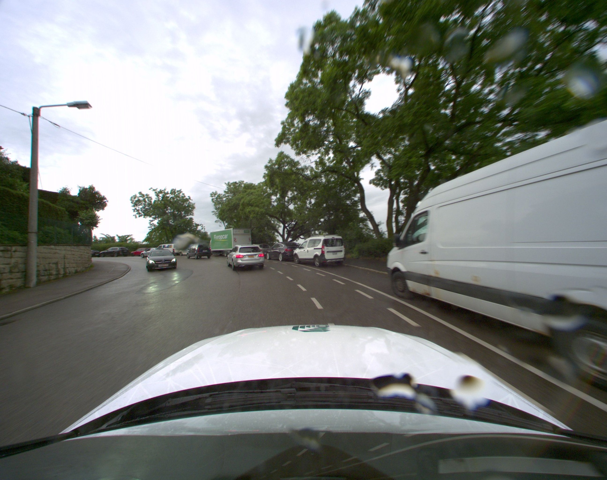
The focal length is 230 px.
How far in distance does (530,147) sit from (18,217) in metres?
17.4

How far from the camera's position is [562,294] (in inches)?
95.6

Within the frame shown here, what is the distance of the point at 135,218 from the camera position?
43873 millimetres

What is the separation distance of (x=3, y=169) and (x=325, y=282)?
684 inches

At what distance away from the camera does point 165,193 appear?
4235 cm

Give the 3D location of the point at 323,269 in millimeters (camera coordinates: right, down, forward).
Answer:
(823, 1607, 12071)

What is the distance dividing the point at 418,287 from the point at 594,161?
3372 mm

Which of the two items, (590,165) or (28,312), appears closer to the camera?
(590,165)

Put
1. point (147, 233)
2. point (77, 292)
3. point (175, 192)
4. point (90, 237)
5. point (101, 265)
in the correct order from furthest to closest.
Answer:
point (147, 233) > point (175, 192) > point (101, 265) > point (90, 237) > point (77, 292)

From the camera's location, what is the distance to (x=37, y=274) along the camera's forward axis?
9850 millimetres

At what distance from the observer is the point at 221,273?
12.7m

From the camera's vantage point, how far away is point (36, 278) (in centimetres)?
984

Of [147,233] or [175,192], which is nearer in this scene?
[175,192]

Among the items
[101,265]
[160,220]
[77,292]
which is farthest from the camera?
[160,220]

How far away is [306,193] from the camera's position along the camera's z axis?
23.7 metres

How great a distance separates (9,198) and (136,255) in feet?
116

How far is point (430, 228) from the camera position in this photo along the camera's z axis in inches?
179

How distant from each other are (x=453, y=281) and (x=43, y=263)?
16.6m

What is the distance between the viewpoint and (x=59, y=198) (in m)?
18.3

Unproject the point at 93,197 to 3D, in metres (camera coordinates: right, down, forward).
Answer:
(-15.82, -3.03, 16.79)

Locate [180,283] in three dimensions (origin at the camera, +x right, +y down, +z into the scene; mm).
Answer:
(-5555, 1925, 9930)

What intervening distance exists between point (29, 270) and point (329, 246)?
13.6m

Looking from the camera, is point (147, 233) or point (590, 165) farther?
point (147, 233)
